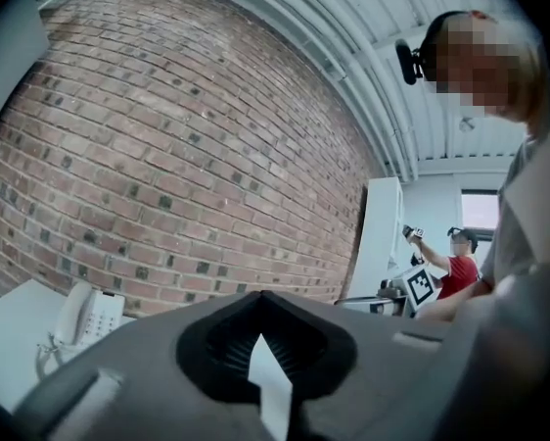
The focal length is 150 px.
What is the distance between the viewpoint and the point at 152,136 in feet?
1.114

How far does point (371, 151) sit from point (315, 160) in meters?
1.225

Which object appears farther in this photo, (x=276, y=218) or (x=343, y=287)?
(x=343, y=287)

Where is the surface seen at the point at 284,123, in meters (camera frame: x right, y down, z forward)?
(0.052, -0.483, 0.666)

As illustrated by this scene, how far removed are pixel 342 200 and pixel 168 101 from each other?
1115 millimetres

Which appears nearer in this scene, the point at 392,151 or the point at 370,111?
the point at 370,111

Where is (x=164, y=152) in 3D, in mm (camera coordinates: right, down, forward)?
(-345, -219, 372)

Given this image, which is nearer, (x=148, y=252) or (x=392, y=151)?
(x=148, y=252)

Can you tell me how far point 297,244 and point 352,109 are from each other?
1496 mm

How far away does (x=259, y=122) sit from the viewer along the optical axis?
1.907ft

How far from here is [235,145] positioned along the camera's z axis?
521mm

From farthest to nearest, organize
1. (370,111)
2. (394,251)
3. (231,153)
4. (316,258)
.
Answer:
(370,111)
(394,251)
(316,258)
(231,153)

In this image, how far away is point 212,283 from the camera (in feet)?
1.625

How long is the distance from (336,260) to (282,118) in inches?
38.25

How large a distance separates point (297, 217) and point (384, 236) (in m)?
0.787

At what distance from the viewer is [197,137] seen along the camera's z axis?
43.1cm

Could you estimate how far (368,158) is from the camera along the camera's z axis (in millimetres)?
1424

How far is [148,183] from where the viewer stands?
13.84 inches

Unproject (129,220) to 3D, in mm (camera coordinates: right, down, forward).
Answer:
(-427, -2, 322)

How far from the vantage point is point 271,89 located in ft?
1.995

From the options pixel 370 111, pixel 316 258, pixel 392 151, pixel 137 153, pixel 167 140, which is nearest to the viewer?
pixel 137 153

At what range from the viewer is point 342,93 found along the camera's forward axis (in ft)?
3.556

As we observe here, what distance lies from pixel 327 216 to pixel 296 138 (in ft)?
1.631
